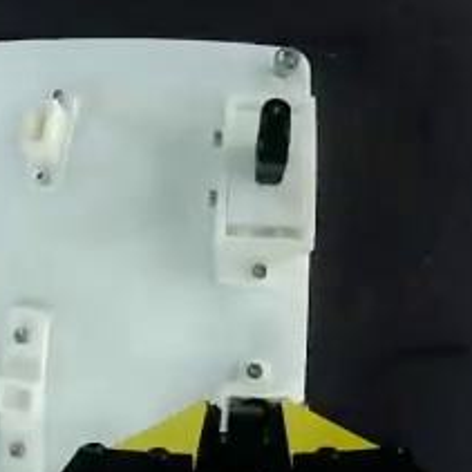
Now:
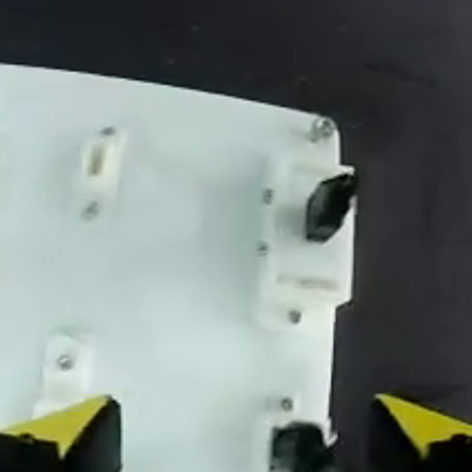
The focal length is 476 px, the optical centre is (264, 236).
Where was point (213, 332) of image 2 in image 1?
[173, 294]
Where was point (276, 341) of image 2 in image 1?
[241, 299]
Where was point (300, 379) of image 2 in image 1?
[270, 341]
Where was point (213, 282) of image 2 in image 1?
[171, 240]
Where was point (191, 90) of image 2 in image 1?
[144, 39]
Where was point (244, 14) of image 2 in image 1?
out of view
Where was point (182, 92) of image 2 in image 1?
[134, 43]
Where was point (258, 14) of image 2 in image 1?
out of view
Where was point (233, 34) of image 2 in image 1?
out of view
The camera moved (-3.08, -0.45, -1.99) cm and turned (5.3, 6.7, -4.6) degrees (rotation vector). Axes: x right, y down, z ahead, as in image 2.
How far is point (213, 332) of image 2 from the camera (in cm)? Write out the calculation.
In image 1: (173, 294)
Lens distortion: small
With the camera's turn undone = (173, 294) rotated by (-5.3, -6.7, 4.6) degrees = (105, 332)
Parallax in x = 105 - 213 = -108 px
Pixels from centre = 105 - 264 = -159 px
Depth = (focal length * move right - pixels from centre * move ahead) / parallax = (476 * (-3.08) - (-159) * (-1.99)) / (-108) = (-1466.08 - 316.41) / (-108) = -1782.49 / (-108) = 16.5 cm
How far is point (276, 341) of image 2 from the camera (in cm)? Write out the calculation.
In image 1: (241, 299)
Lens distortion: small
With the camera's turn undone = (241, 299) rotated by (-5.3, -6.7, 4.6) degrees = (177, 341)
Parallax in x = 177 - 276 = -99 px
Pixels from centre = 177 - 264 = -87 px
Depth = (focal length * move right - pixels from centre * move ahead) / parallax = (476 * (-3.08) - (-87) * (-1.99)) / (-99) = (-1466.08 - 173.13) / (-99) = -1639.21 / (-99) = 16.6 cm
